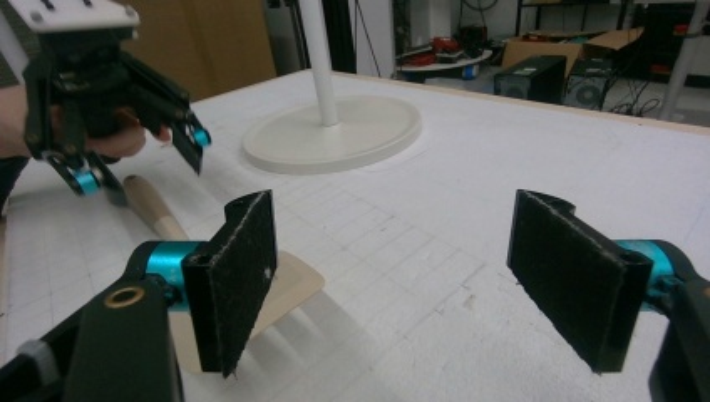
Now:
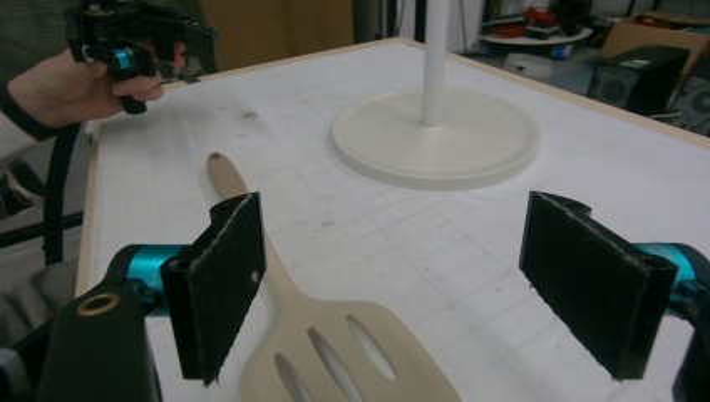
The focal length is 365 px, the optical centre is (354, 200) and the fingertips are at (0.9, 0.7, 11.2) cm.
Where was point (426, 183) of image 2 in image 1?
[325, 167]
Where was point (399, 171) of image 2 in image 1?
[302, 161]
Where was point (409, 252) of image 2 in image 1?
[310, 218]
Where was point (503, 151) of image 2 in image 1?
[389, 133]
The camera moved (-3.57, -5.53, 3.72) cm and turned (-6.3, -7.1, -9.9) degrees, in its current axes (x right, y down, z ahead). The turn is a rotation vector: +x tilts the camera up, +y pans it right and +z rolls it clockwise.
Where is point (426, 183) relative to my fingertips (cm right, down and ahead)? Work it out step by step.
Same point in image 1: (325, 167)
Lens distortion: small
With the camera's turn undone = (325, 167) rotated by (6.3, 7.1, 9.9) degrees = (380, 126)
Parallax in y = 126 - 183 = -57 px
Pixels from centre = 126 - 200 = -74 px
Depth = (focal length * move down - pixels from centre * move ahead) / parallax = (365 * (-5.53) - (-74) * 3.72) / (-57) = (-2018.45 - (-275.28)) / (-57) = -1743.17 / (-57) = 30.6 cm
Right of the camera = (x - centre x) * depth / focal length = (426 - 354) * 30.6 / 365 = 6.0 cm
Down from the camera = (y - centre y) * depth / focal length = (183 - 200) * 30.6 / 365 = -1.4 cm
From the fingertips = (right, down, depth) - fingertips = (6.0, -1.4, 30.6) - (0.9, 0.7, 11.2) = (5.1, -2.1, 19.4) cm
Between the fingers? no
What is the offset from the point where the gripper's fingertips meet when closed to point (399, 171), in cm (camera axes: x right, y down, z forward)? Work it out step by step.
Same point in image 1: (302, 161)
Lens distortion: small
With the camera's turn undone = (302, 161) rotated by (6.3, 7.1, 9.9) degrees = (358, 116)
Parallax in y = 116 - 171 = -55 px
Pixels from centre = 116 - 200 = -84 px
Depth = (focal length * move down - pixels from centre * move ahead) / parallax = (365 * (-5.53) - (-84) * 3.72) / (-55) = (-2018.45 - (-312.48)) / (-55) = -1705.97 / (-55) = 31.0 cm
Right of the camera = (x - centre x) * depth / focal length = (399 - 354) * 31.0 / 365 = 3.8 cm
Down from the camera = (y - centre y) * depth / focal length = (171 - 200) * 31.0 / 365 = -2.5 cm
From the fingertips = (right, down, depth) - fingertips = (3.8, -2.5, 31.0) - (0.9, 0.7, 11.2) = (2.9, -3.2, 19.8) cm
Between the fingers? no
